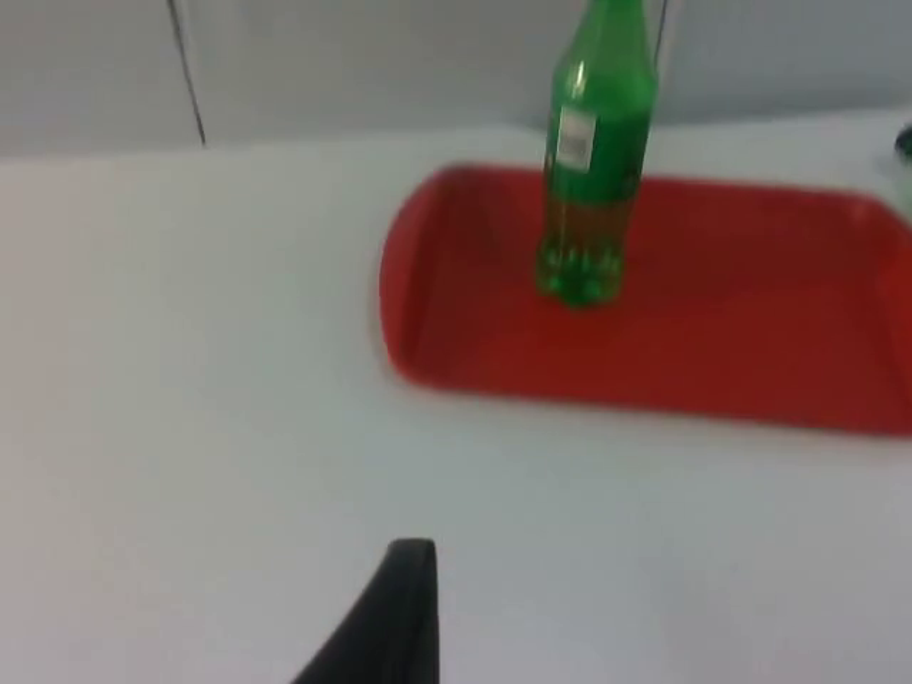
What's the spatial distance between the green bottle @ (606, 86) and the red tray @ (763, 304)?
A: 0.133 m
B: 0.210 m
B

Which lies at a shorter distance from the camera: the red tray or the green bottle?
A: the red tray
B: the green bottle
B

